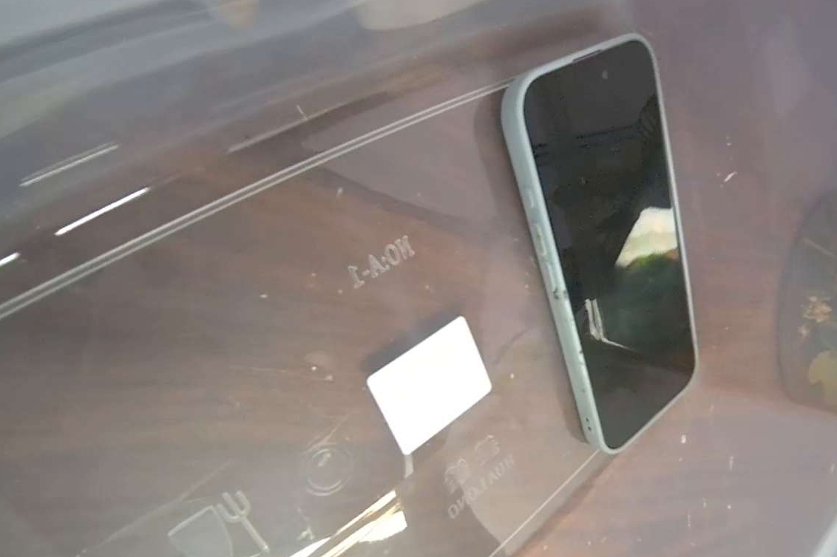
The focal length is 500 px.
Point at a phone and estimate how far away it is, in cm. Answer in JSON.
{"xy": [580, 112], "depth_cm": 18.8}
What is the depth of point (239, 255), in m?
0.136
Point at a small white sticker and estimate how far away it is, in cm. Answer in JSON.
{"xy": [432, 383], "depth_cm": 17.8}
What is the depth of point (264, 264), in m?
0.140
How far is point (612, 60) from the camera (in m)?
0.192
